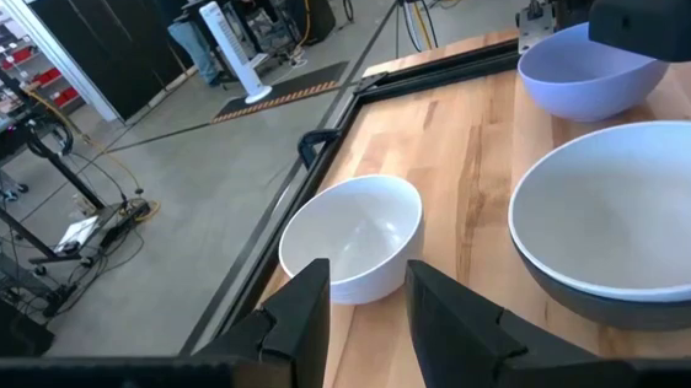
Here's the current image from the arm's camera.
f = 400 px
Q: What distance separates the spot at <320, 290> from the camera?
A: The spot at <320, 290> sits about 0.08 m away.
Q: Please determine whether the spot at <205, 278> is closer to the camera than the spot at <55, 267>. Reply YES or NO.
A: YES
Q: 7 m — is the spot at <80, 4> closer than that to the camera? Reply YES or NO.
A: YES
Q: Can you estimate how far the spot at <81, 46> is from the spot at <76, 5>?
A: Somewhere around 0.47 m.
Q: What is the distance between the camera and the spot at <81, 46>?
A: I'd say 4.94 m.
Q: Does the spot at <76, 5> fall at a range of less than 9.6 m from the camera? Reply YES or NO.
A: YES
